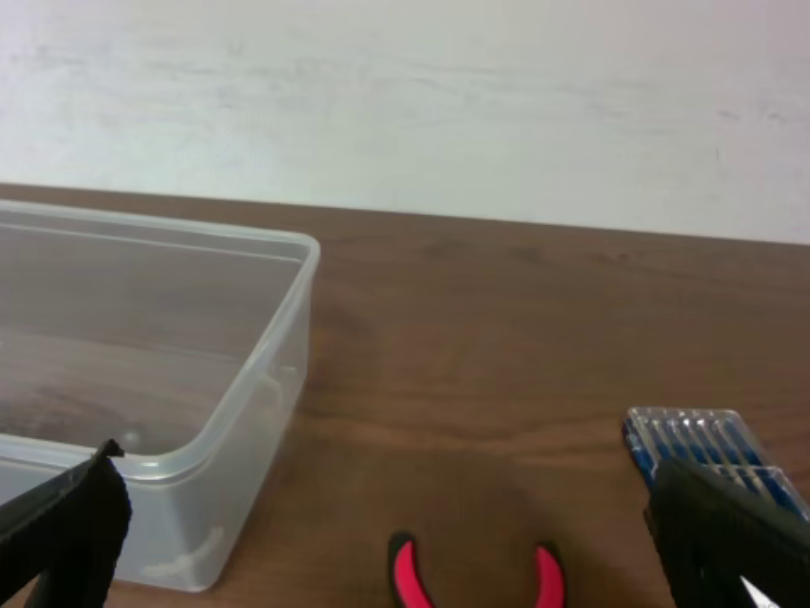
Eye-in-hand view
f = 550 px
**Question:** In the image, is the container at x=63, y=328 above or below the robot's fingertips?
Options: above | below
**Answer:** above

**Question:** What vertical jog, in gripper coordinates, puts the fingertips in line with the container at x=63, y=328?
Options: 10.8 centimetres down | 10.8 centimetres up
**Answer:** 10.8 centimetres down

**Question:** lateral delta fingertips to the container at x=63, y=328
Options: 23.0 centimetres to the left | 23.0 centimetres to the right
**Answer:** 23.0 centimetres to the left

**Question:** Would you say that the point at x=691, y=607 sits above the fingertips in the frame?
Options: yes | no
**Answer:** no

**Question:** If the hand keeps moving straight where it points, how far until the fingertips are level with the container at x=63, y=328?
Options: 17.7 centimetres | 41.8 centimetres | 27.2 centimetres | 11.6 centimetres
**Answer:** 27.2 centimetres

